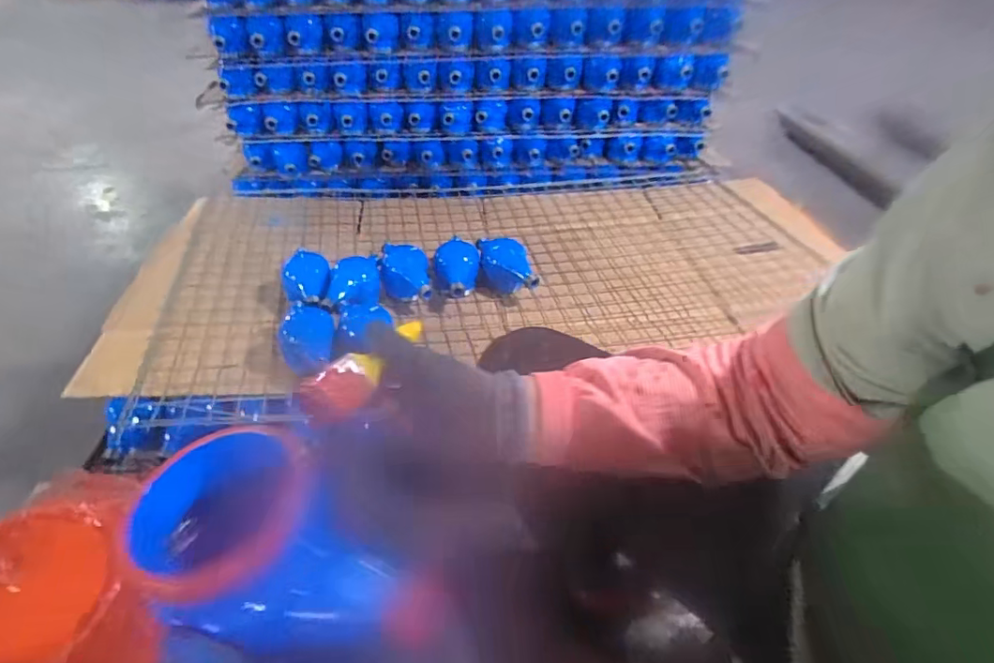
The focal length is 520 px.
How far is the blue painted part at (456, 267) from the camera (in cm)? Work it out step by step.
Opposite edges: (455, 237), (455, 297)
Actual size ≈ 11.1 cm
Size in the image = 297 - 237 = 60 px
Distance from the camera = focal length · actual size / size in the image = 520 · 11.1 / 60 = 96.2 cm
